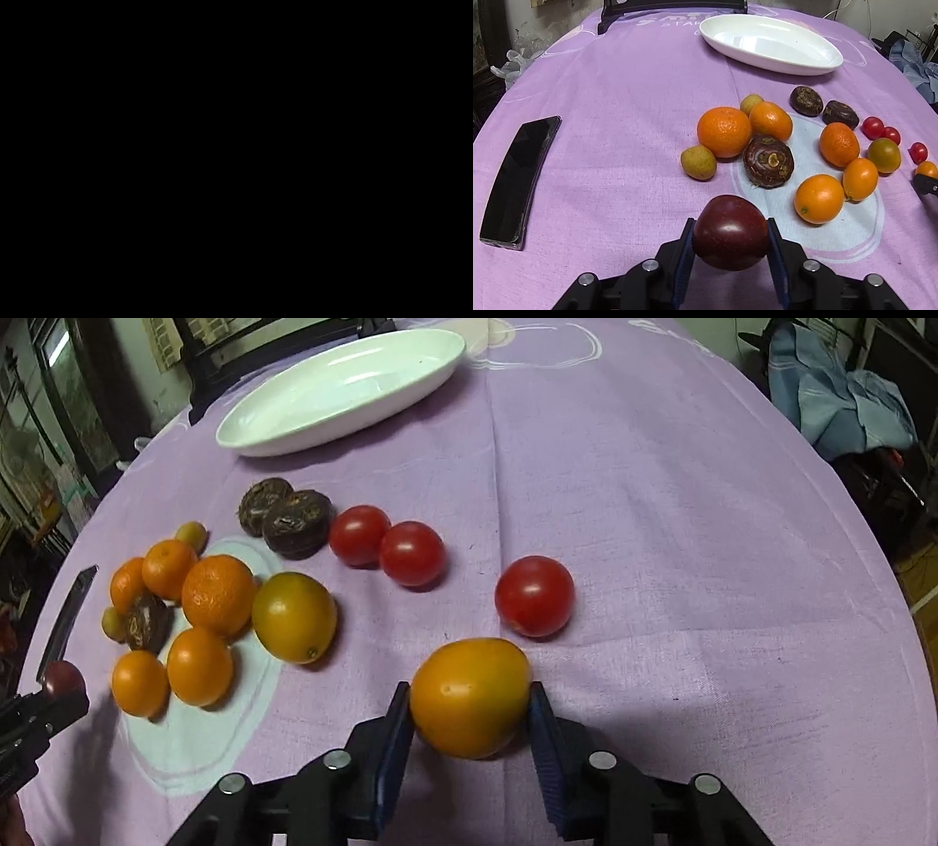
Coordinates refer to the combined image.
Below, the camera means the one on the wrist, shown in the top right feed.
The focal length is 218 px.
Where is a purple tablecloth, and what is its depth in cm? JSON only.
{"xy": [620, 122], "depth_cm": 20.0}
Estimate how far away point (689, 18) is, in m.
0.399
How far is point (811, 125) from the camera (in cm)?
23.3
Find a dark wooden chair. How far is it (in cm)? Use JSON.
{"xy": [677, 6], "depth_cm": 41.3}
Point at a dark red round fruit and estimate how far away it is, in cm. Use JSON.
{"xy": [730, 239], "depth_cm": 9.6}
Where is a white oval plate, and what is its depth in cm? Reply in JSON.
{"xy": [770, 45], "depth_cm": 34.9}
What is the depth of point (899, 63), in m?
0.793
